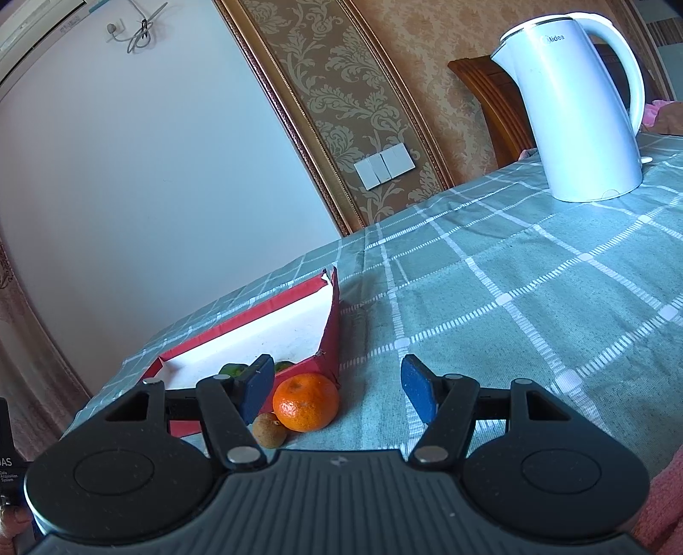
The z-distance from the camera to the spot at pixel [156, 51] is 72.2 centimeters.
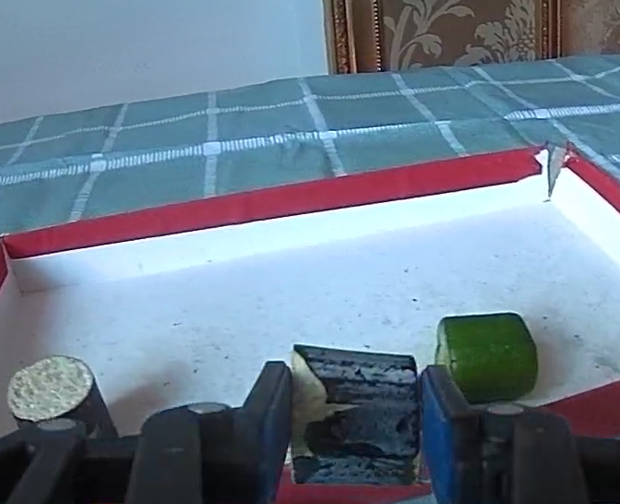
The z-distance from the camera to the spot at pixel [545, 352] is 26.7 centimeters.
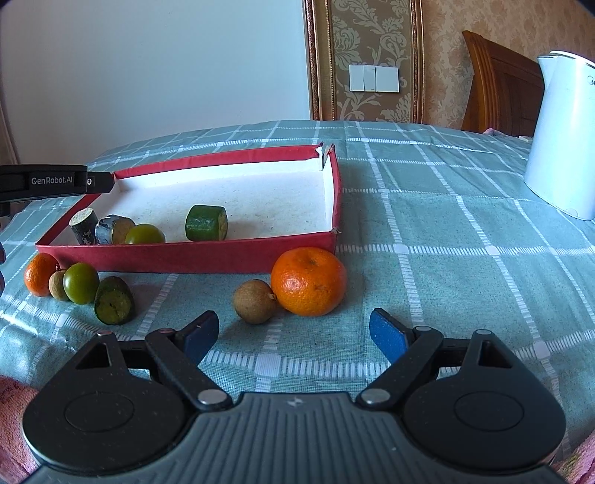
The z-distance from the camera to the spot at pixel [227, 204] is 28.4 centimeters.
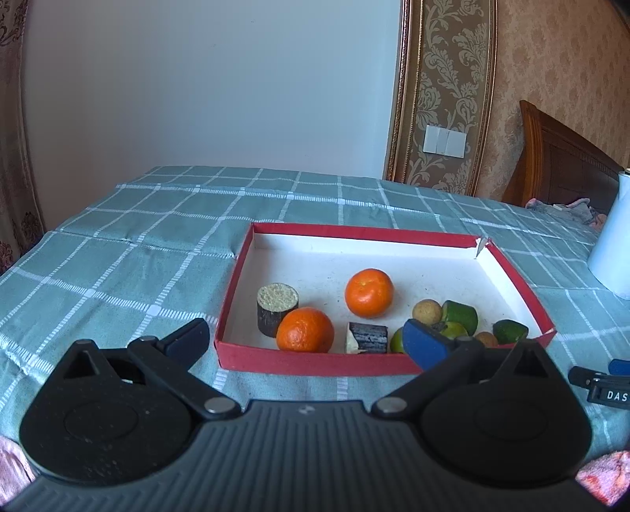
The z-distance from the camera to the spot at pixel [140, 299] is 25.4 centimeters.
